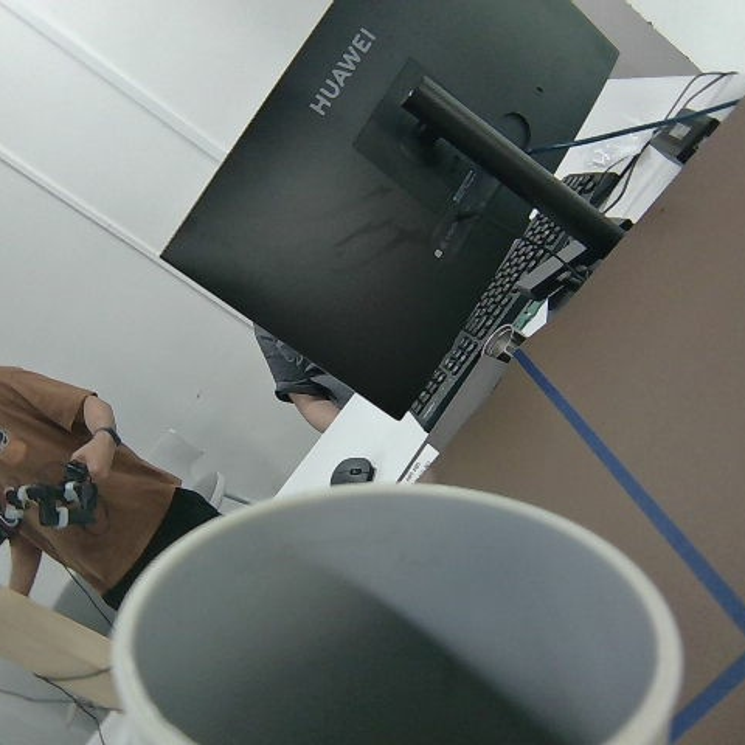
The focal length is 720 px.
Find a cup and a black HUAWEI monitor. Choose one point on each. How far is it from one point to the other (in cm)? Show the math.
Cup: pixel (368, 613), depth ≈ 15.9 cm
Black HUAWEI monitor: pixel (343, 225), depth ≈ 76.1 cm
Offset in the image plane ≈ 20.8 cm
Depth offset = 76.1 − 15.9 = 60.2 cm
Straight-line distance = √(offset in the image plane² + depth offset²) = √(20.8² + 60.2²) = 63.7 cm
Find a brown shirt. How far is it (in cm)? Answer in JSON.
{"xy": [16, 433], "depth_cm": 188.7}
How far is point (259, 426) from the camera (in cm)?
280.6
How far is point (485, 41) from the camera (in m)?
0.81
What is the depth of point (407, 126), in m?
0.78
